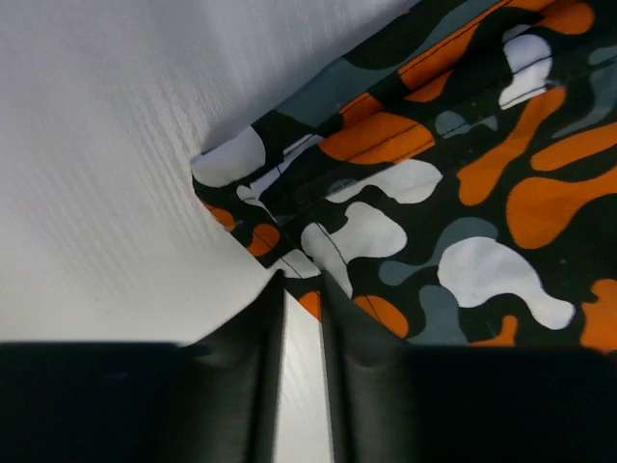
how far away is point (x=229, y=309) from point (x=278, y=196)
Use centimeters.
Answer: About 7.6 cm apart.
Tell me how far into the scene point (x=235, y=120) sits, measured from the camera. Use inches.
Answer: 4.9 in or so.
